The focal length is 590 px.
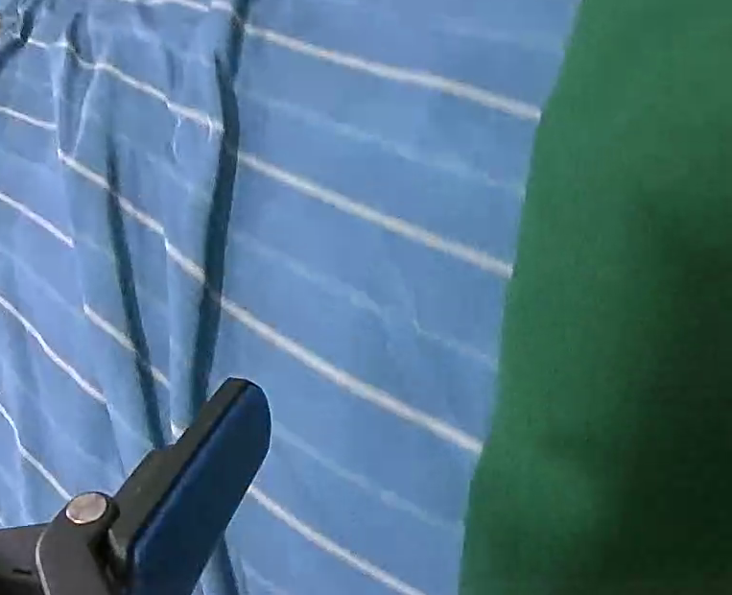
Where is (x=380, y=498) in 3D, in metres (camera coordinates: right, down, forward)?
(0.003, 0.077, 0.218)

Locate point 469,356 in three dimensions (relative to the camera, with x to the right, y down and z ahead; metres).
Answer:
(0.037, 0.022, 0.215)

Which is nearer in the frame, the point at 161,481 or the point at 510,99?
the point at 161,481

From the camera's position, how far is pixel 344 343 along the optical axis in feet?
0.779

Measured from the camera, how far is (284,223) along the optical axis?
0.857 ft

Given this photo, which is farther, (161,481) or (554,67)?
(554,67)

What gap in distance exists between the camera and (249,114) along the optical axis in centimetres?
28.4

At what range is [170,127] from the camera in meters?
0.306

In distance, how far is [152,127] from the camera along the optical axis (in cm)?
31.3

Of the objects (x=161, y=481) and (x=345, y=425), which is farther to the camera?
(x=345, y=425)

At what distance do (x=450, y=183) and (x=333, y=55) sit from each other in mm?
96

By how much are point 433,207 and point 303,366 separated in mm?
83

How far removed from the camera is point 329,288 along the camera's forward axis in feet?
0.804

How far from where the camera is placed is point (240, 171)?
0.278 metres

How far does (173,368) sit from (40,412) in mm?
127

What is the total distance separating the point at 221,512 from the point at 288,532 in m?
0.145

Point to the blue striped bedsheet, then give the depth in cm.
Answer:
(312, 96), 27.1 cm

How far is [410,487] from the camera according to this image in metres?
0.214
